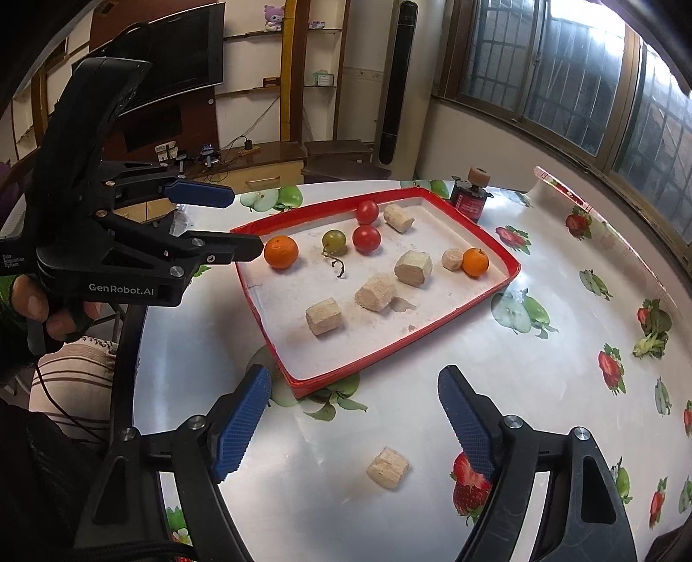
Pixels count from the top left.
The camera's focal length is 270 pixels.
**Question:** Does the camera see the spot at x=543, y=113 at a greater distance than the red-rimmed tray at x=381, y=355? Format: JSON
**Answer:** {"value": true}

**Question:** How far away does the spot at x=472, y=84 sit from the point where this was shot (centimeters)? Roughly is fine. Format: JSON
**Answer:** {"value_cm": 142}

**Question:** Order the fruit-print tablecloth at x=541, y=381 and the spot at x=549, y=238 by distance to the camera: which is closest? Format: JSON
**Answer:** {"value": "fruit-print tablecloth at x=541, y=381"}

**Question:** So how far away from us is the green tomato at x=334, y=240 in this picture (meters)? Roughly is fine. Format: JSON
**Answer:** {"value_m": 0.29}

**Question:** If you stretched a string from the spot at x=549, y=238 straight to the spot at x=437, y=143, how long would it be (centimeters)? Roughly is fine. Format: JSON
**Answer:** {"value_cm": 177}

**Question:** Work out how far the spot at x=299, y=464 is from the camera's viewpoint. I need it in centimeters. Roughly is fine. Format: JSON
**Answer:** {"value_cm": 16}

